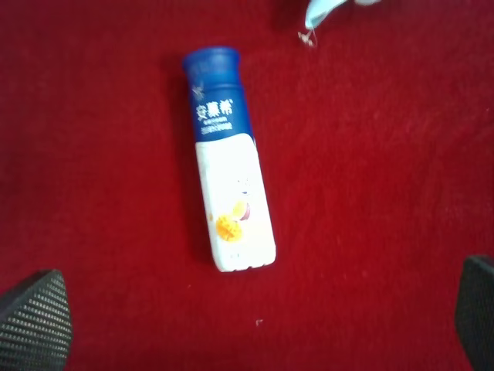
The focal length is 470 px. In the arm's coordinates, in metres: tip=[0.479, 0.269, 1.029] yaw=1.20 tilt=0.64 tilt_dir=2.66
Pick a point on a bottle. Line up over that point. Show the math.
Bottle: pixel (230, 186)
Where the gripper would land: (228, 293)
Error right in the image ≈ 0.001 m
Error up in the image ≈ 0.079 m
Image right, in the arm's axes = (cos(yaw), sin(yaw)) = (cos(1.20), sin(1.20)) = (0.362, 0.932)
Image up, in the arm's axes = (-sin(yaw), cos(yaw)) = (-0.932, 0.362)
Move = error right · image right + error up · image up = 0.001 · (0.362, 0.932) + 0.079 · (-0.932, 0.362) = (-0.073, 0.030) m
Target = tip + move = (0.479, 0.269) + (-0.073, 0.030) = (0.406, 0.299) m
Distance to move = √((-0.073)² + 0.030²) = 0.079 m
Lined up before moving (within 0.02 m)? 0.079 ≥ 0.02, so no
